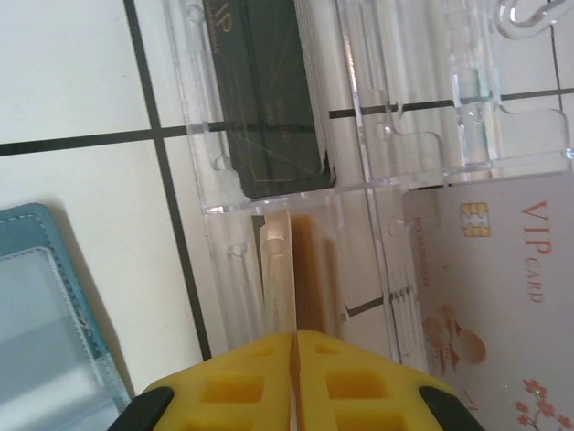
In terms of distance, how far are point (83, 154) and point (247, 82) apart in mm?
72

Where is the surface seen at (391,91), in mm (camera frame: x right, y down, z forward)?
(57, -67, 197)

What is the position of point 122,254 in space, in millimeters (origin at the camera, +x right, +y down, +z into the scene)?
(-62, 15, 135)

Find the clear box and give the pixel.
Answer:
(361,131)

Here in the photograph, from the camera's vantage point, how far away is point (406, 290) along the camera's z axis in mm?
199

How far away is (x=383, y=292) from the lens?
19.2 cm

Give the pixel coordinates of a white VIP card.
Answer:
(497, 269)

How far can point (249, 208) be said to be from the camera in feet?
0.520

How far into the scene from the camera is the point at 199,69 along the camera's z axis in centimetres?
14.9

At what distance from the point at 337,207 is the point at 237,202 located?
52 mm

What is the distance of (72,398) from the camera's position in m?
0.119

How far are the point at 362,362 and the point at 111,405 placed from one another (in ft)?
0.333

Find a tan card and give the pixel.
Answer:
(281,278)

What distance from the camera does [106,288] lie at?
132 mm

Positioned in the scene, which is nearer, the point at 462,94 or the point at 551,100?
the point at 462,94

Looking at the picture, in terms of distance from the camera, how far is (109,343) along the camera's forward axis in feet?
0.435

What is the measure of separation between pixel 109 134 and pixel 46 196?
0.031 m

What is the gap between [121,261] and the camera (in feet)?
0.443

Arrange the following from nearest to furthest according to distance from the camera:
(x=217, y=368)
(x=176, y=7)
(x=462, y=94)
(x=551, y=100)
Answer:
(x=217, y=368) → (x=176, y=7) → (x=462, y=94) → (x=551, y=100)

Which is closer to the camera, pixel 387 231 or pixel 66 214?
pixel 66 214
